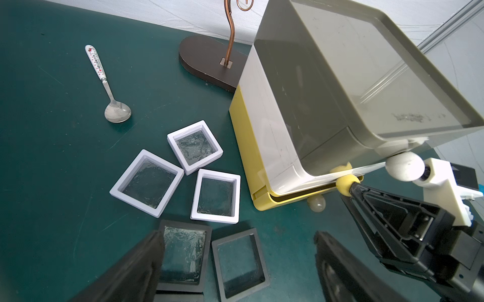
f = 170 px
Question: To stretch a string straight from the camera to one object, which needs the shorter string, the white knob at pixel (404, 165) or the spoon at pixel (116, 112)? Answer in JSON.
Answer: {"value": "the white knob"}

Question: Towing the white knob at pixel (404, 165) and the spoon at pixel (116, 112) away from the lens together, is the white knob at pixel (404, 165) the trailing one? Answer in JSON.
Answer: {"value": "yes"}

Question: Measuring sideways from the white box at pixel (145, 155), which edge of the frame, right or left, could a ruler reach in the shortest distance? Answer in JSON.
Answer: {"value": "left"}

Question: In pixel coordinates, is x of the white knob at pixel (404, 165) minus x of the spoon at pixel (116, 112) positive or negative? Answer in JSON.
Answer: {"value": "positive"}

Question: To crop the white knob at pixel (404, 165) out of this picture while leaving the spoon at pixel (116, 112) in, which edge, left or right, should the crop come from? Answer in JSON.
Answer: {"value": "right"}

